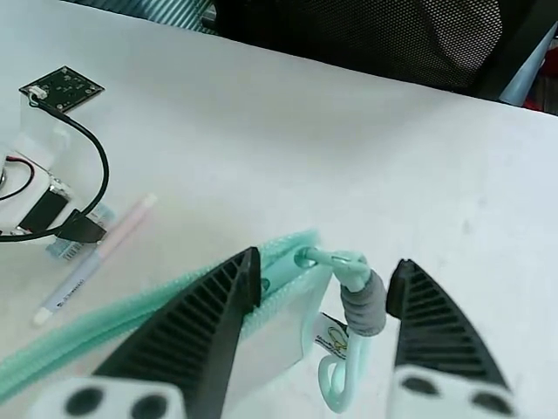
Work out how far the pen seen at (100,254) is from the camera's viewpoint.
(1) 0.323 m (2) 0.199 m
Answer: (1)
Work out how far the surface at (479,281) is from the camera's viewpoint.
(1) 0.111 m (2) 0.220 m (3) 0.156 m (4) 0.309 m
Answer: (4)
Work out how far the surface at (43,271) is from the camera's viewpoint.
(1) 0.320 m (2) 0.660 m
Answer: (1)
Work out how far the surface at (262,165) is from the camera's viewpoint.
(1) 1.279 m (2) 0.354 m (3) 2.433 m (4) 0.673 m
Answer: (2)
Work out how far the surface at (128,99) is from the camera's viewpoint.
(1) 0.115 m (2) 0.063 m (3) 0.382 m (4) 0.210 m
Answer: (3)
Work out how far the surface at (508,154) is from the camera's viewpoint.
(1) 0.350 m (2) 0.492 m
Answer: (1)
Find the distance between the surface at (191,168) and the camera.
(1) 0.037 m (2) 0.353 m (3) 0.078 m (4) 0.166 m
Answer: (2)
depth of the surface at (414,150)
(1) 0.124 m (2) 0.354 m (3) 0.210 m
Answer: (2)
